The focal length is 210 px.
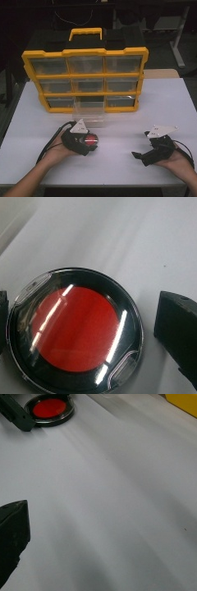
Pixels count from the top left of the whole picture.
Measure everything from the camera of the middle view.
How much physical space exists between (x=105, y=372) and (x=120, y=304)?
0.095 ft

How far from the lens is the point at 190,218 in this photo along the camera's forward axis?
156mm

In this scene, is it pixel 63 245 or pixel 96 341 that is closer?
pixel 96 341

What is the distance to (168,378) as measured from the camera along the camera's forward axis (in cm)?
10.5

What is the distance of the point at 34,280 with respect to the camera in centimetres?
9.3

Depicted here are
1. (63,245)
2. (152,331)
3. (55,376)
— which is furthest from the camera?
(63,245)

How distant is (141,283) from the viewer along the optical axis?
0.127 meters

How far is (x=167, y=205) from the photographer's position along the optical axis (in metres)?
0.160

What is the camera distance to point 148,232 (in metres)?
0.145

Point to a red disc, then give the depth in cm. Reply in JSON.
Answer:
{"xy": [76, 331], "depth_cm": 8.7}

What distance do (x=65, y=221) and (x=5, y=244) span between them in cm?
4.3

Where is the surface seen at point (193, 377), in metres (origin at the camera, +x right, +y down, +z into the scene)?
(0.031, 0.027, 0.077)

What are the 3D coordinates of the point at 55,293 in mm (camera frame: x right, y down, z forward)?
(-19, -1, 93)

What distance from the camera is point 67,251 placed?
0.427ft

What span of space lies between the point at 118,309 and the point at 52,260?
0.180 ft

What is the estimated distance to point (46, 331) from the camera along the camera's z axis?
85 millimetres

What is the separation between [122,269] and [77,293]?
45 mm
